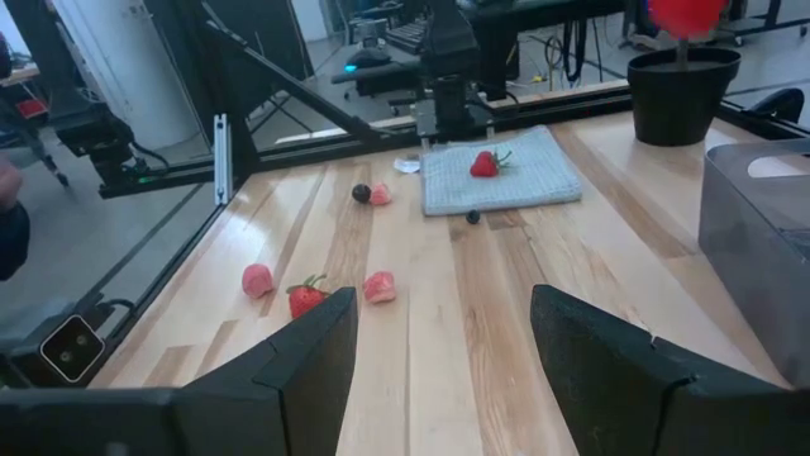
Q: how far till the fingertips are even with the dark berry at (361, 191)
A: 16.5 in
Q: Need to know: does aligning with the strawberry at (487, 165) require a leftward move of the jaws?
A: no
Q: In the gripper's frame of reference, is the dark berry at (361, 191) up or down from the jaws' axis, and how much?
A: down 3.4 in
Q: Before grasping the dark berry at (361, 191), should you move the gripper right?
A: no
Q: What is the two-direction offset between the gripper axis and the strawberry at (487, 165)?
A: right 3.6 in, down 2.0 in
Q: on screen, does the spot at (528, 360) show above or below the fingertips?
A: below
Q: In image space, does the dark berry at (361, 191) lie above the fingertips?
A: yes
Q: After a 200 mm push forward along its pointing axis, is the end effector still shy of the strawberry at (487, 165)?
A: yes
